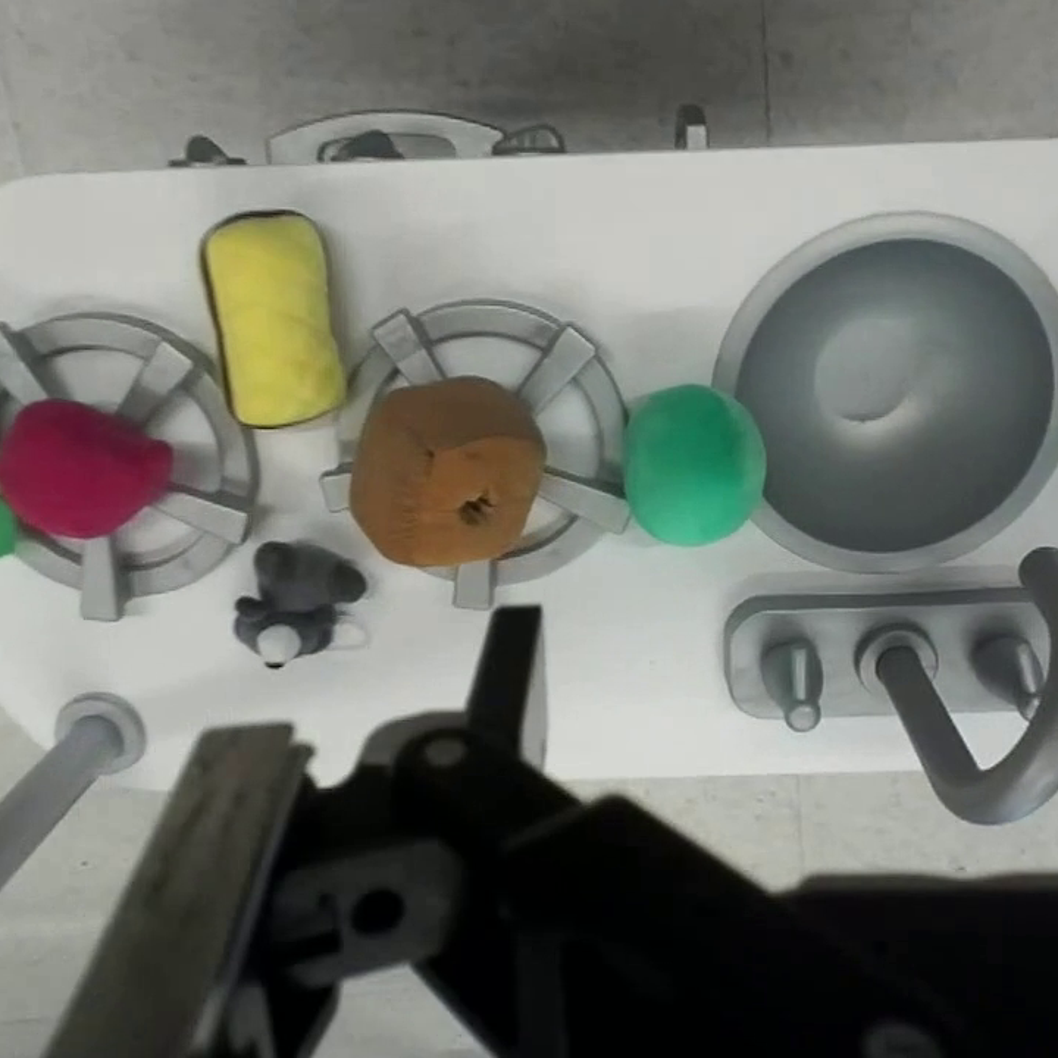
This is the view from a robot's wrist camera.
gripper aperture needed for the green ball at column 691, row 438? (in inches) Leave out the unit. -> 2.4
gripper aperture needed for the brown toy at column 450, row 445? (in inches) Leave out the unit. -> 2.9
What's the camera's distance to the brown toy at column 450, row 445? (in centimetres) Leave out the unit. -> 41.6
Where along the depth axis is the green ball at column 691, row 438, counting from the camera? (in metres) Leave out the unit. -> 0.452
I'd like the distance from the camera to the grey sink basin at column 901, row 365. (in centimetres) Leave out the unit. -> 53.8
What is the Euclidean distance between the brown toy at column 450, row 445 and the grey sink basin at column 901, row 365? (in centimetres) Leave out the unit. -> 24.1
